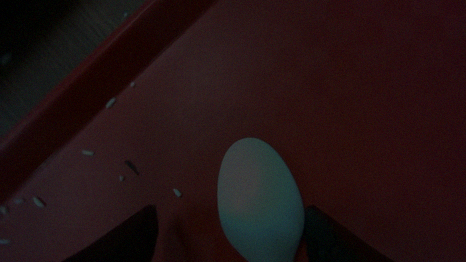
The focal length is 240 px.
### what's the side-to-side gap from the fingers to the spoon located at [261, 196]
Should be 12 millimeters to the right.

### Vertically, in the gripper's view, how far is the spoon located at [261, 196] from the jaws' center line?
Go 8 millimeters up.

